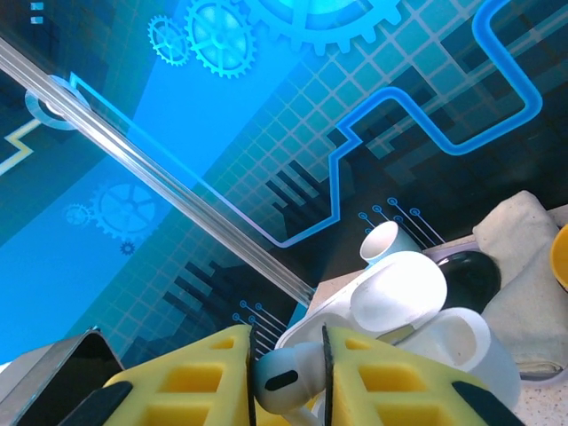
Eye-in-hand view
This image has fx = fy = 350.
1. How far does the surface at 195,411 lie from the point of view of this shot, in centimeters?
around 5.7 cm
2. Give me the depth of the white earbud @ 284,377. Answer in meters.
around 0.079 m
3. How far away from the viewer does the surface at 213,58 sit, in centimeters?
around 56.5 cm
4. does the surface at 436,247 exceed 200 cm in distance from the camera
no
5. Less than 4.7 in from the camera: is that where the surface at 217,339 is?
yes
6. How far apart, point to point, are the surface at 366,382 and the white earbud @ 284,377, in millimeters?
around 19 mm
